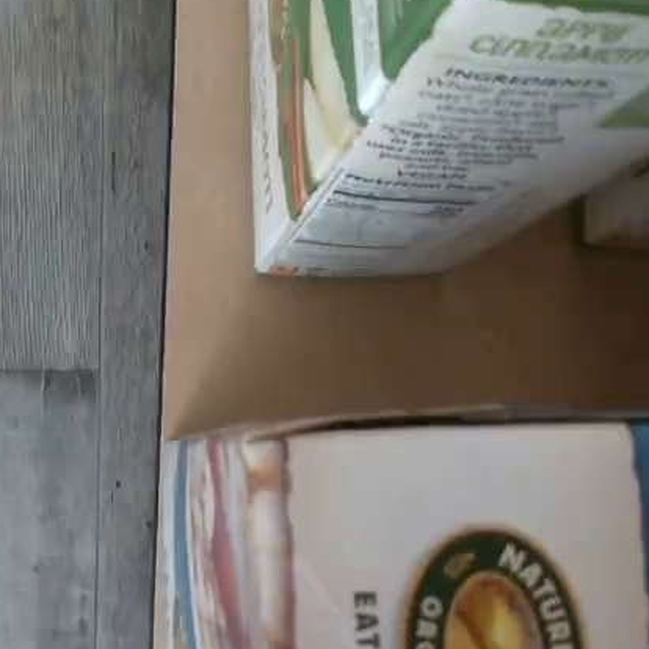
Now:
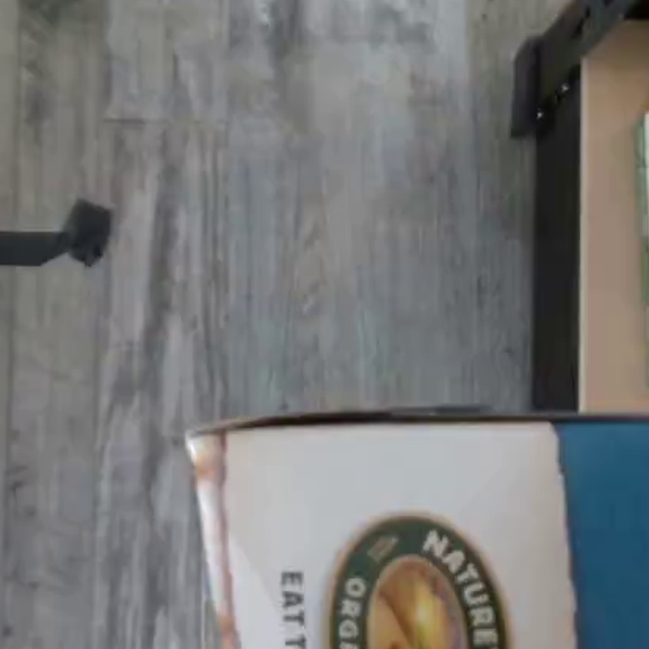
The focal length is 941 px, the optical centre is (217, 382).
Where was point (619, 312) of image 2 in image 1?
[216, 167]
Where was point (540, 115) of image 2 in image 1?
out of view
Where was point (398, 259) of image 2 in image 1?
[11, 125]
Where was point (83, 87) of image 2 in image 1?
out of view
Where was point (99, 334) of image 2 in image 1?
out of view
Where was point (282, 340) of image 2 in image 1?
out of view
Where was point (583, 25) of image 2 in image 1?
out of view
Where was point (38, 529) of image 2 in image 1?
out of view
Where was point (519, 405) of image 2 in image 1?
[161, 314]
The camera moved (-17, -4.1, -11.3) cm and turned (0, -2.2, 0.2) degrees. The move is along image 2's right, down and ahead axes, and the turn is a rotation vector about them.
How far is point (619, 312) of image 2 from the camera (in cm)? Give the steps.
In image 1: (216, 167)
Lens distortion: small
Without the rotation = (216, 167) rotated by (0, 2.2, -0.2) degrees = (251, 167)
Shift in x = 251 - 619 = -368 px
Pixels from centre = 251 - 217 = 34 px
Depth = (focal length · move right - pixels from centre · move ahead) / shift = (941 · (-17) - 34 · (-11.3)) / (-368) = (-15997 - (-384.2)) / (-368) = -15612.8 / (-368) = 42.4 cm
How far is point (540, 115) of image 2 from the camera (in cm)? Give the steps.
In image 1: out of view, so can't triangulate
Estimated depth ≈ 49.1 cm
